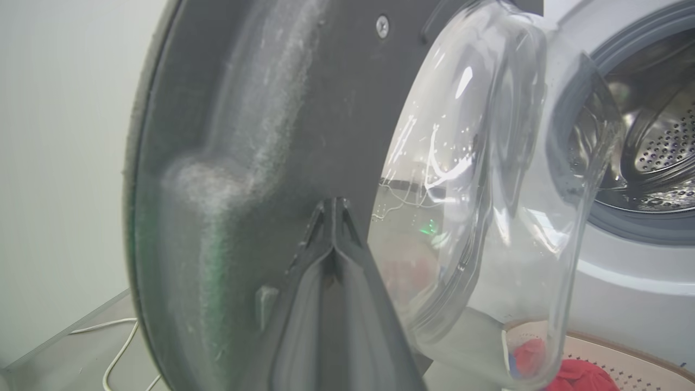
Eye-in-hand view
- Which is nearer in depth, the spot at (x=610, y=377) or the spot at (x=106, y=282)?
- the spot at (x=610, y=377)
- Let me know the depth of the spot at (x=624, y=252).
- 41.7 cm
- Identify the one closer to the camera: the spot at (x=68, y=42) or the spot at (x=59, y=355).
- the spot at (x=68, y=42)
